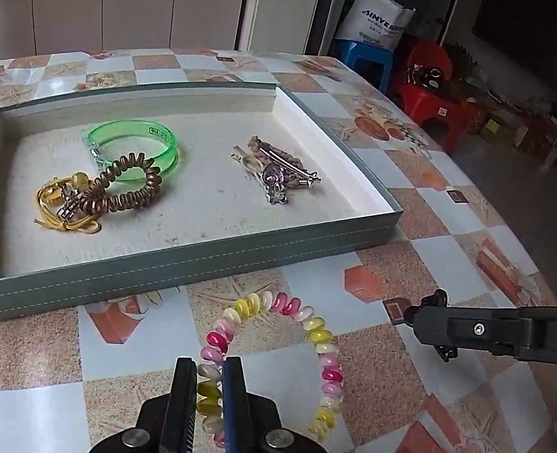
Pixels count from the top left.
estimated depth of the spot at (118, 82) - 38.2 centimetres
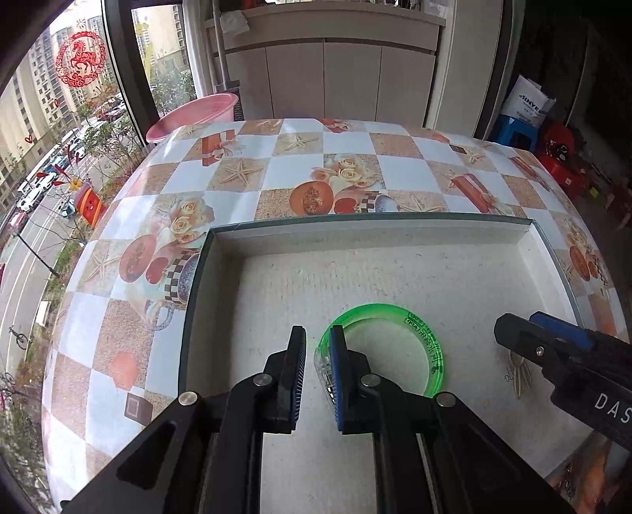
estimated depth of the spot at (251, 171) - 25.2 centimetres
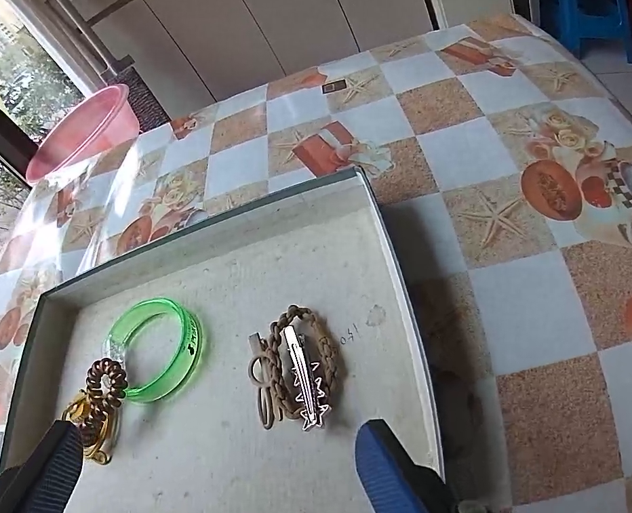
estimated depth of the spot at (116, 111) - 92.1 centimetres
